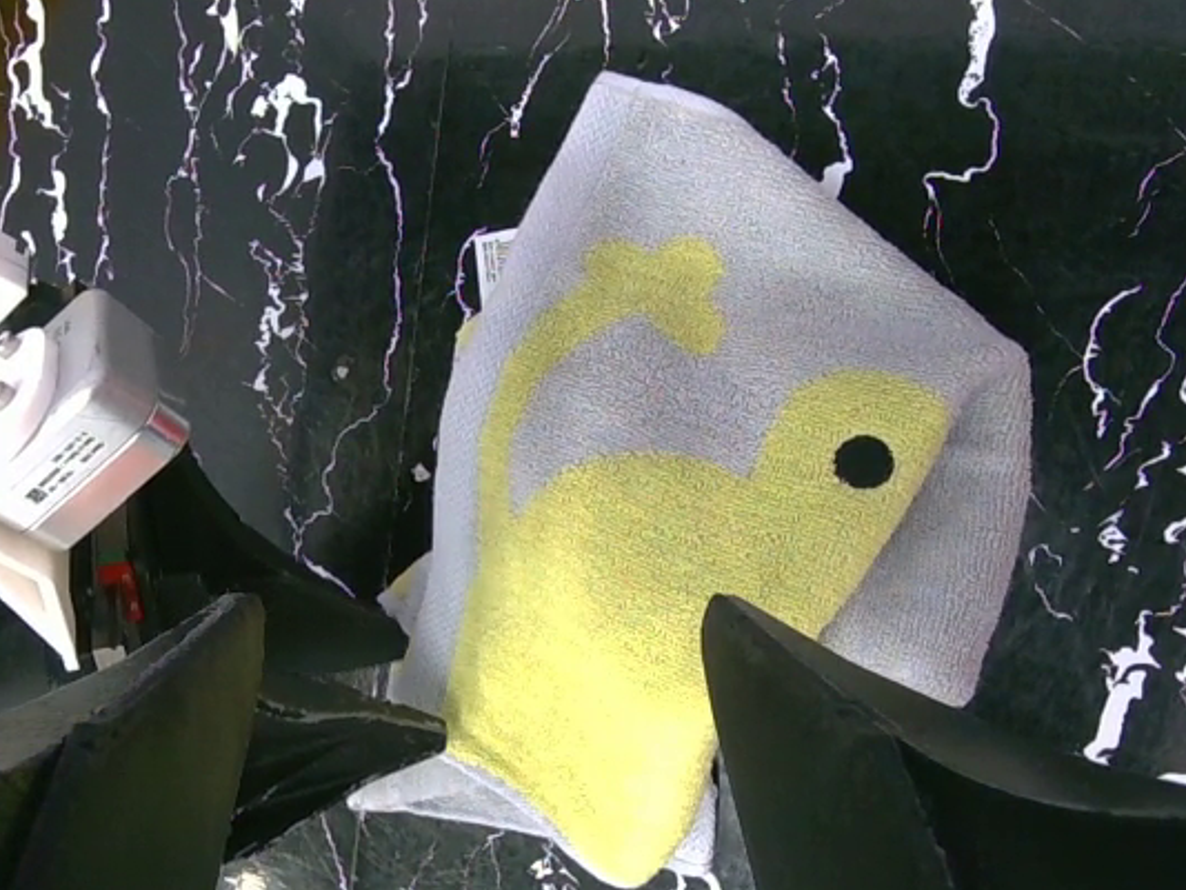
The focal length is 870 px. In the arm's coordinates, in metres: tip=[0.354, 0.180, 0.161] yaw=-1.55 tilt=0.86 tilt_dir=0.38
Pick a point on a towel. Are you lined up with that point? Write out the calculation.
Towel: pixel (716, 393)
Where the gripper would land, going straight down: (618, 549)
Error right in the picture ≈ 0.023 m
Error up in the picture ≈ 0.043 m
Picture right, in the arm's axes = (cos(yaw), sin(yaw)) = (cos(-1.55), sin(-1.55)) = (0.021, -1.000)
Picture up, in the arm's axes = (-sin(yaw), cos(yaw)) = (1.000, 0.021)
Move = error right × picture right + error up × picture up = 0.023 × (0.021, -1.000) + 0.043 × (1.000, 0.021) = (0.043, -0.022) m
Goal = tip + move = (0.354, 0.180) + (0.043, -0.022) = (0.397, 0.158) m
Length of the move = √(0.043² + (-0.022)²) = 0.048 m
Lined up (within 0.02 m)? 0.048 ≥ 0.02, so no
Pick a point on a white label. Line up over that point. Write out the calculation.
White label: pixel (489, 249)
Where the gripper would land, going straight down: (618, 549)
Error right in the picture ≈ -0.057 m
Error up in the picture ≈ 0.094 m
Picture right, in the arm's axes = (cos(yaw), sin(yaw)) = (cos(-1.55), sin(-1.55)) = (0.021, -1.000)
Picture up, in the arm's axes = (-sin(yaw), cos(yaw)) = (1.000, 0.021)
Move = error right × picture right + error up × picture up = -0.057 × (0.021, -1.000) + 0.094 × (1.000, 0.021) = (0.093, 0.059) m
Goal = tip + move = (0.354, 0.180) + (0.093, 0.059) = (0.447, 0.239) m
Length of the move = √(0.093² + 0.059²) = 0.110 m
Already lined up (within 0.02 m)? 0.110 ≥ 0.02, so no
